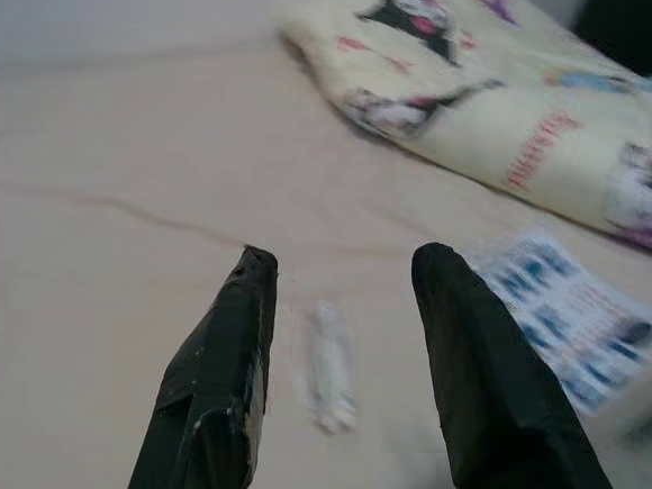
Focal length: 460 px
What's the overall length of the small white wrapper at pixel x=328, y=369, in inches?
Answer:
About 5.6 inches
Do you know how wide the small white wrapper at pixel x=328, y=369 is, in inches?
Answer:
About 1.8 inches
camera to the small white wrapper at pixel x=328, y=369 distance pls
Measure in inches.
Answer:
About 18.5 inches
